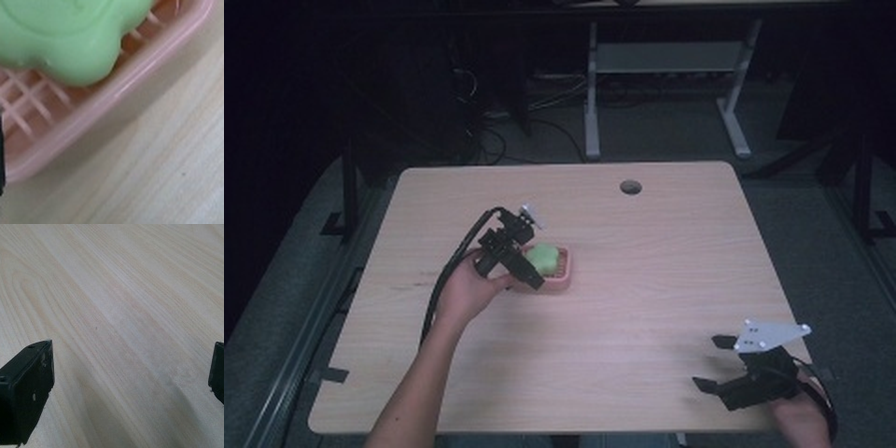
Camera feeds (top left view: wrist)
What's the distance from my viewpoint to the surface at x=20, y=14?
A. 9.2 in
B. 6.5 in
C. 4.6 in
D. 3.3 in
C
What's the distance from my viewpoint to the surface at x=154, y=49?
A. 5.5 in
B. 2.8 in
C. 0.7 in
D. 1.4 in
A
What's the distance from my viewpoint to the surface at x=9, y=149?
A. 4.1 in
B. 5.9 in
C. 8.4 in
B
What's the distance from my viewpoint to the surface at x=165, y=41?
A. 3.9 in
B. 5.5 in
B
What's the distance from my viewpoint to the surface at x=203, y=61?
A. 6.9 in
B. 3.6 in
A
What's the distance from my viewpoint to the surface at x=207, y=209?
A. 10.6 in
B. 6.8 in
B
